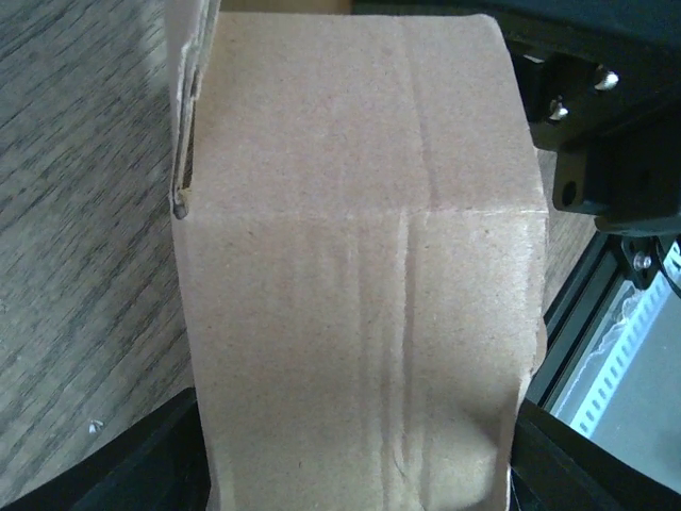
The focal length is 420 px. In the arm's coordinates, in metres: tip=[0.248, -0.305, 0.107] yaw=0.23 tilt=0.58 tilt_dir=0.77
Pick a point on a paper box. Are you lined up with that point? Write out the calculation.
Paper box: pixel (360, 204)
Spot straight below the gripper: (347, 411)
Error right in the picture ~ -0.010 m (as if seen from straight overhead; perspective puts the point's pixel right of the landing spot)
Error up in the picture ~ 0.048 m
Picture right, in the arm's axes = (cos(yaw), sin(yaw)) = (cos(0.23), sin(0.23)) = (0.974, 0.228)
Picture up, in the arm's axes = (-sin(yaw), cos(yaw)) = (-0.228, 0.974)
Move = error right * picture right + error up * picture up = -0.010 * (0.974, 0.228) + 0.048 * (-0.228, 0.974) = (-0.021, 0.044) m
New position = tip + move = (0.248, -0.305) + (-0.021, 0.044) = (0.227, -0.261) m
Length of the move = sqrt((-0.021)**2 + 0.044**2) = 0.049 m
Lined up (within 0.02 m)? 0.049 >= 0.02, so no
